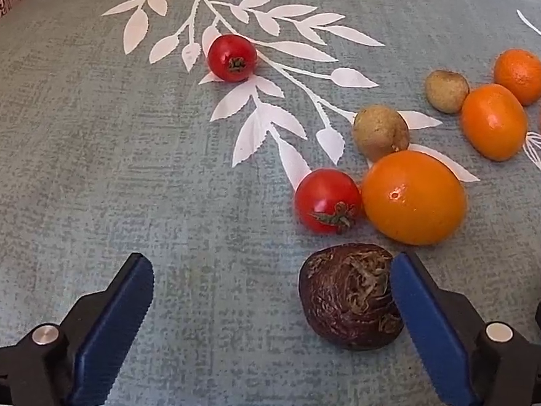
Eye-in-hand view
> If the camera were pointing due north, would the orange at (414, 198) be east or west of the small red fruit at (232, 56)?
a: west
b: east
b
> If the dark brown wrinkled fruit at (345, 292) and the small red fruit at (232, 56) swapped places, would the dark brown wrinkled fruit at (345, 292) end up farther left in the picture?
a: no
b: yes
b
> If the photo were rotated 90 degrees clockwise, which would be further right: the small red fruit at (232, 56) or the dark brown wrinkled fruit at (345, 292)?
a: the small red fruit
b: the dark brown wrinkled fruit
a
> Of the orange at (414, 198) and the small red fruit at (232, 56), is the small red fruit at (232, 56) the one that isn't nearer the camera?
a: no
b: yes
b
